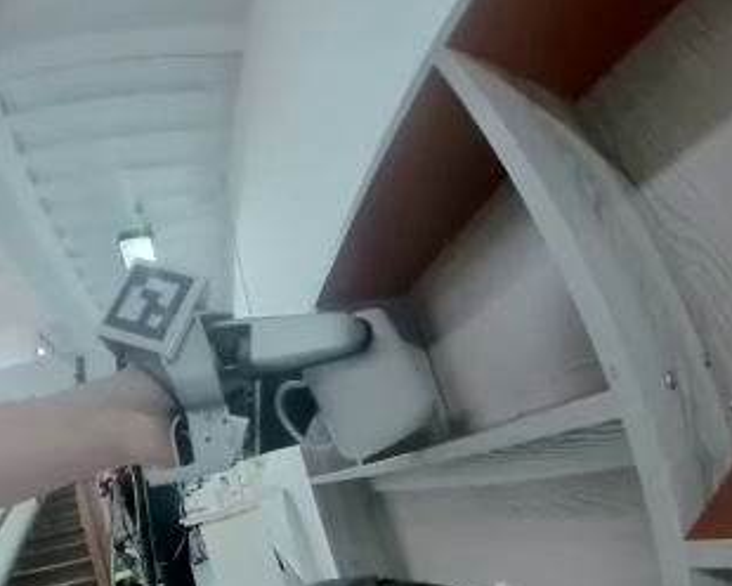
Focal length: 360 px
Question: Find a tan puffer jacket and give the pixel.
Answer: I'd need a view that shows the tan puffer jacket, and this one doesn't.

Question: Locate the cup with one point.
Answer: x=383, y=395

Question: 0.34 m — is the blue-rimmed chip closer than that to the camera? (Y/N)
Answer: I can't tell, because I don't see any blue-rimmed chip.

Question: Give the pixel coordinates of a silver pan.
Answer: I can't answer that: there isn't a silver pan in the photo.

